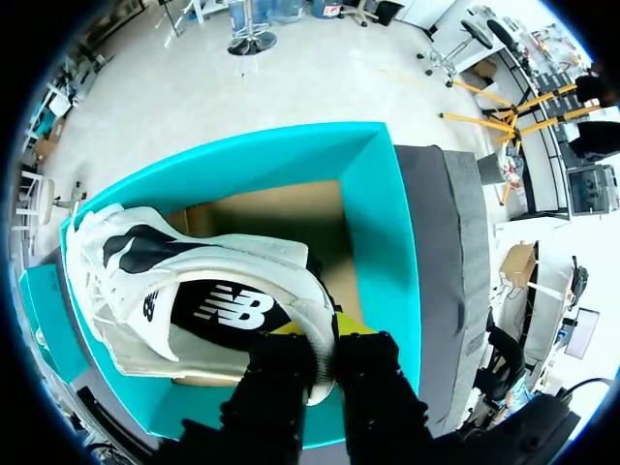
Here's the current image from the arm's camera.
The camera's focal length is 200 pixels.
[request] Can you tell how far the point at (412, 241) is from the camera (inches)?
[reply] 5.4
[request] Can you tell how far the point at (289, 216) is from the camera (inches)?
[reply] 9.9
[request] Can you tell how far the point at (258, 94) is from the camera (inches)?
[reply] 37.5
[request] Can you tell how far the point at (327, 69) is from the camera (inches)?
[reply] 40.3
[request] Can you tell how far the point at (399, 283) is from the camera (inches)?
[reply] 6.3
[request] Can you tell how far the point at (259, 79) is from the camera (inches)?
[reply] 37.4
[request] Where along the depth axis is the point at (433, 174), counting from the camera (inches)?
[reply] 11.8
